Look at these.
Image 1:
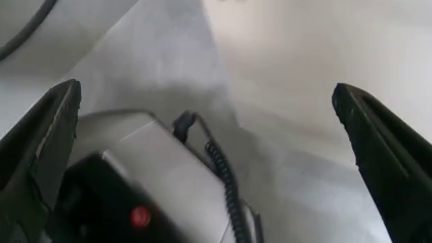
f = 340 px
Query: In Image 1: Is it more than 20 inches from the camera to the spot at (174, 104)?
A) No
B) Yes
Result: B)
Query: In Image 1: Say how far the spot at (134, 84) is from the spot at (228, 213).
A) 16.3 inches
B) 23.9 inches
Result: A)
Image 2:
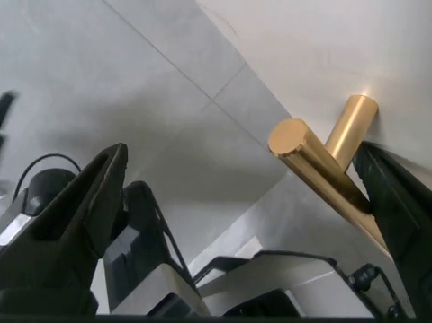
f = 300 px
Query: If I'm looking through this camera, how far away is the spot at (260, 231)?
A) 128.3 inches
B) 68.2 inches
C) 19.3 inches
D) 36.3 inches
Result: D)
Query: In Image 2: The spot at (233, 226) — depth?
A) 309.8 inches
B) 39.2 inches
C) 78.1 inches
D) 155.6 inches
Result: B)
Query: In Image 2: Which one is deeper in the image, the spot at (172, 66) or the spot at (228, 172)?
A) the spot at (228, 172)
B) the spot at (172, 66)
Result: A)
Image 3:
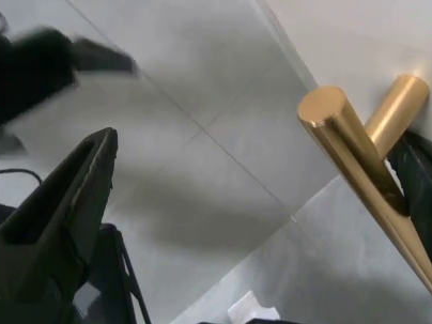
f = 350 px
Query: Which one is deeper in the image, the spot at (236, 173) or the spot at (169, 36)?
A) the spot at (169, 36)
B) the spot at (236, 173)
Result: B)
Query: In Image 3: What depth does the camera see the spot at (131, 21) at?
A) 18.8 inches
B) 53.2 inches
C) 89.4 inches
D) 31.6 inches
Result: A)
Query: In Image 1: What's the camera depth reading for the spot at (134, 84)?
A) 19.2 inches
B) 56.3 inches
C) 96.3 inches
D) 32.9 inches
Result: D)
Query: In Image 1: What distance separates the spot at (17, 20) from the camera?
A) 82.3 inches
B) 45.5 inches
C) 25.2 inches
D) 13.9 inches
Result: C)
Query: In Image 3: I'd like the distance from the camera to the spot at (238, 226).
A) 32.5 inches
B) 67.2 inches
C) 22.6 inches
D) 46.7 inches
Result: A)
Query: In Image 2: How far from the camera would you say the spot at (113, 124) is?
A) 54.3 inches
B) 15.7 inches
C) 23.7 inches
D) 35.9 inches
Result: C)
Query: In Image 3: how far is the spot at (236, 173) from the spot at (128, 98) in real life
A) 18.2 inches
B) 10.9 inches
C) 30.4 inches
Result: B)
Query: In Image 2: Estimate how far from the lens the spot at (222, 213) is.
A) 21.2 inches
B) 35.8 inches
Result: B)
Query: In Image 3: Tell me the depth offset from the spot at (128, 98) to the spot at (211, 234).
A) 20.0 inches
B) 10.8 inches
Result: B)
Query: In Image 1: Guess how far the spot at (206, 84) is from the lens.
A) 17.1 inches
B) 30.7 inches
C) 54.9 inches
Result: B)
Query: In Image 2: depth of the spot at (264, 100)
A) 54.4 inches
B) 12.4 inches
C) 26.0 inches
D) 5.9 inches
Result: C)
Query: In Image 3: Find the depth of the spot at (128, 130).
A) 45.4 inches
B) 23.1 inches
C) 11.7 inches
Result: B)
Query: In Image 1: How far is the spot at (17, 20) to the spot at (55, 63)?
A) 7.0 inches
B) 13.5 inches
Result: A)
